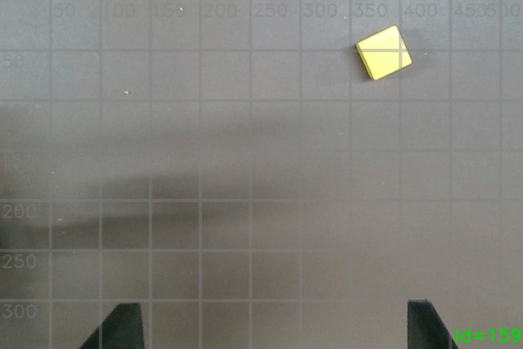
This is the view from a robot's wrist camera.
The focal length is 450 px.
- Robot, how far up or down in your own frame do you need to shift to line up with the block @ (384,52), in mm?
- 126 millimeters up
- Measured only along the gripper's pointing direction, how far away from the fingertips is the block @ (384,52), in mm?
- 400 millimeters
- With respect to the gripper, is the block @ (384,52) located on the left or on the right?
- right
